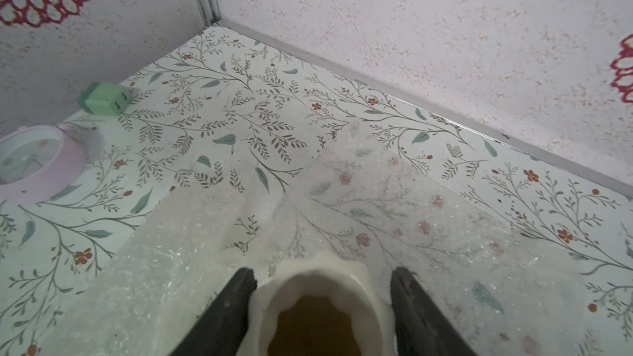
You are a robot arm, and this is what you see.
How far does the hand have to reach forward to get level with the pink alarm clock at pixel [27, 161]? 186 millimeters.
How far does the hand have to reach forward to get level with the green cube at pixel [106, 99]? 274 millimeters.
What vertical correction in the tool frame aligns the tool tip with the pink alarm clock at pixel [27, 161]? The up/down offset of the pink alarm clock at pixel [27, 161] from the tool axis, in gripper coordinates, is 64 millimeters down.
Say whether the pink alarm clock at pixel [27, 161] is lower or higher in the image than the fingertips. In the image, the pink alarm clock at pixel [27, 161] appears higher than the fingertips.
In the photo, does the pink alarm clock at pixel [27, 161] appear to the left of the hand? yes
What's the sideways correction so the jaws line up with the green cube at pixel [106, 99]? 305 millimeters left to line up with the green cube at pixel [106, 99].
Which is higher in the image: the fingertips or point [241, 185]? In the image, point [241, 185] appears higher than the fingertips.
